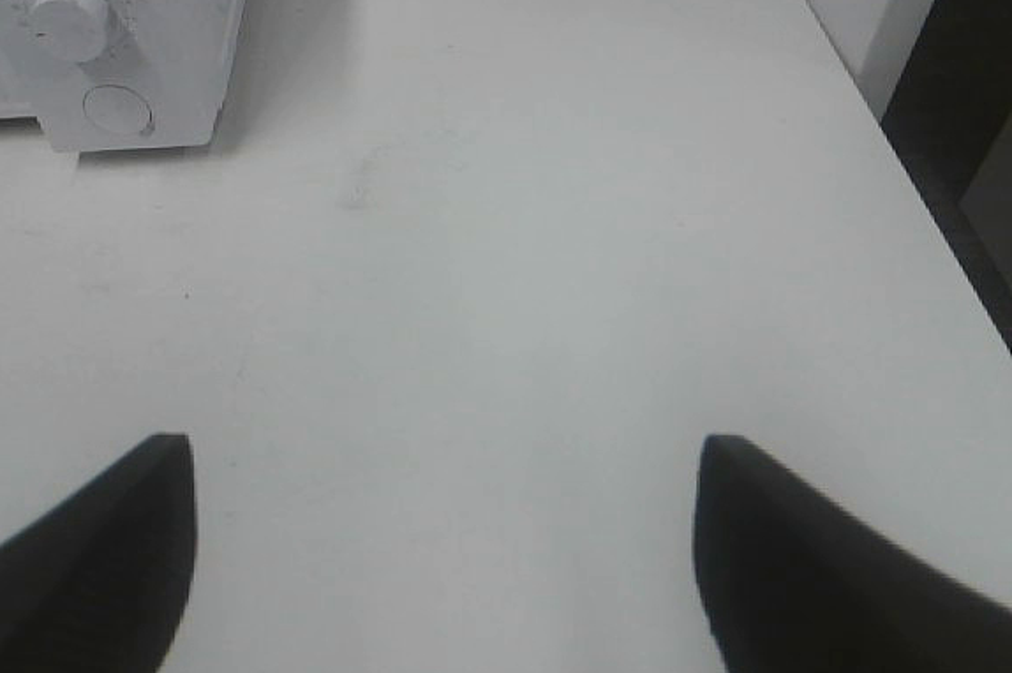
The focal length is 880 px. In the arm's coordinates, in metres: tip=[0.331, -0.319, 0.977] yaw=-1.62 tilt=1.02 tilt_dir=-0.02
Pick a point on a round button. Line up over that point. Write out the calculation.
Round button: pixel (117, 110)
Spot straight below the gripper: below the image
Error right in the image ~ -0.188 m
Error up in the image ~ 0.325 m
Image right, in the arm's axes = (cos(yaw), sin(yaw)) = (cos(-1.62), sin(-1.62)) = (-0.049, -0.999)
Image up, in the arm's axes = (-sin(yaw), cos(yaw)) = (0.999, -0.049)
Move = error right * image right + error up * image up = -0.188 * (-0.049, -0.999) + 0.325 * (0.999, -0.049) = (0.334, 0.172) m
Target = tip + move = (0.331, -0.319) + (0.334, 0.172) = (0.665, -0.147) m
Length of the move = sqrt(0.334**2 + 0.172**2) = 0.376 m
Lined up already (within 0.02 m)? 0.376 >= 0.02, so no
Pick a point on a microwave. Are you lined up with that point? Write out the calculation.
Microwave: pixel (73, 4)
Spot straight below the gripper: below the image
Error right in the image ~ -0.181 m
Error up in the image ~ 0.314 m
Image right, in the arm's axes = (cos(yaw), sin(yaw)) = (cos(-1.62), sin(-1.62)) = (-0.049, -0.999)
Image up, in the arm's axes = (-sin(yaw), cos(yaw)) = (0.999, -0.049)
Move = error right * image right + error up * image up = -0.181 * (-0.049, -0.999) + 0.314 * (0.999, -0.049) = (0.323, 0.165) m
Target = tip + move = (0.331, -0.319) + (0.323, 0.165) = (0.654, -0.154) m
Length of the move = sqrt(0.323**2 + 0.165**2) = 0.363 m
Lined up (within 0.02 m)? 0.363 >= 0.02, so no
